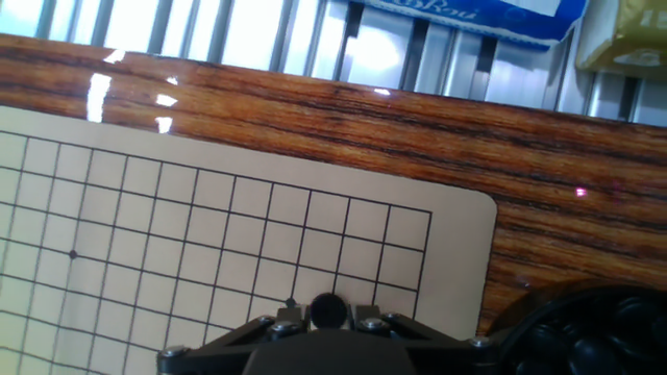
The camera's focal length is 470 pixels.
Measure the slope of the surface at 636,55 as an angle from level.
83°
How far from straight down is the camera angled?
9°
